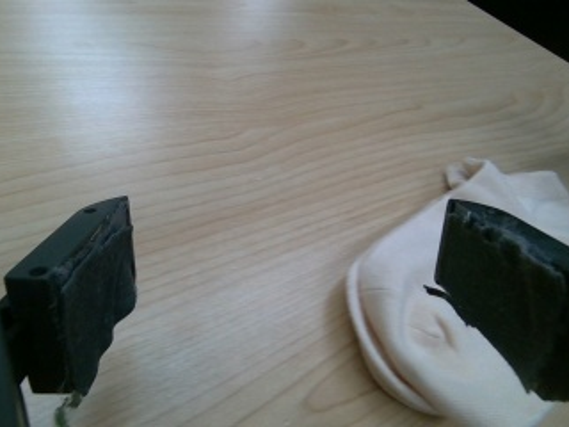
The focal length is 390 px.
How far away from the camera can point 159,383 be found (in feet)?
0.38

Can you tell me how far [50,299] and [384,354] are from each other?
0.12 metres

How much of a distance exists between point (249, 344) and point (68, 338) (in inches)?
3.05

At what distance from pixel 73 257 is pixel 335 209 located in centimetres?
14.1

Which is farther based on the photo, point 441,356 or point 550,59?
point 550,59

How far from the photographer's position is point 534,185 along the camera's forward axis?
249 millimetres

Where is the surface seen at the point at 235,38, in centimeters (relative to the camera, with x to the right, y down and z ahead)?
(-3.6, -12.9, 28.0)

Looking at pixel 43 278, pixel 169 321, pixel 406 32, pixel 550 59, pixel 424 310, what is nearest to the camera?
pixel 43 278

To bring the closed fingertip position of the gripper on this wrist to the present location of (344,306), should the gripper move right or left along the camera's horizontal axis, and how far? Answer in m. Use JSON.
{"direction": "right", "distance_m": 0.024}

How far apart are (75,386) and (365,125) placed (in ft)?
0.74

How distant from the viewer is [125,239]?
0.292ft

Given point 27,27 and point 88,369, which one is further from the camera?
point 27,27

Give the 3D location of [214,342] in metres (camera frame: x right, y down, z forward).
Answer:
(-0.024, 0.043, 0.128)

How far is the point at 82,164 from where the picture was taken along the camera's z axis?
158 mm

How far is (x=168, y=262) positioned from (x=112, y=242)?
2.46 inches

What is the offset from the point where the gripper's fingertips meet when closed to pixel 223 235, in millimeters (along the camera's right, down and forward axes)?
(-25, 7, 47)

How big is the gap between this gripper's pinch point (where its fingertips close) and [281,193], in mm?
77

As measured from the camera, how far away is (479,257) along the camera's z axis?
87mm

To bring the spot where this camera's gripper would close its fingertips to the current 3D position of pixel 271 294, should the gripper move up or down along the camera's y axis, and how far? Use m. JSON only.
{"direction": "down", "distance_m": 0.029}

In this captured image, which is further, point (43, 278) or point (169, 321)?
point (169, 321)

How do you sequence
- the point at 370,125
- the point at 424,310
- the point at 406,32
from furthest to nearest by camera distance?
1. the point at 406,32
2. the point at 370,125
3. the point at 424,310

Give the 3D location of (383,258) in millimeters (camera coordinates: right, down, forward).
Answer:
(41, 19, 165)

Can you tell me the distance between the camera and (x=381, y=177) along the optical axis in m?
0.22

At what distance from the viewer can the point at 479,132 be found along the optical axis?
0.30m

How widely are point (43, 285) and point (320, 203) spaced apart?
145 mm

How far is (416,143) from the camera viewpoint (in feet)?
0.85

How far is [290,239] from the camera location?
17.0 centimetres
